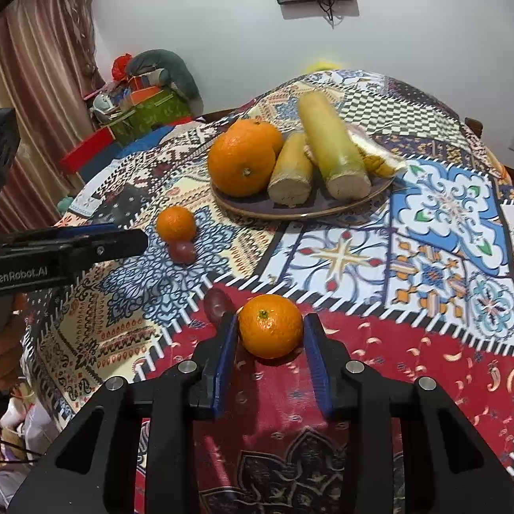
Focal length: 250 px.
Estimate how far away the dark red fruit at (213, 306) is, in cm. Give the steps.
Real size ≈ 1.8 cm
Endpoints: (205, 314), (227, 295)
Size in pixels = √((227 − 205)² + (314 − 295)²) = 29 px
Distance from the camera = focal length × real size ÷ size in pixels = 250 × 1.8 ÷ 29 = 15.5 cm
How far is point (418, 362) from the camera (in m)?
0.11
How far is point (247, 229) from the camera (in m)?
0.20
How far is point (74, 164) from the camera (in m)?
0.76
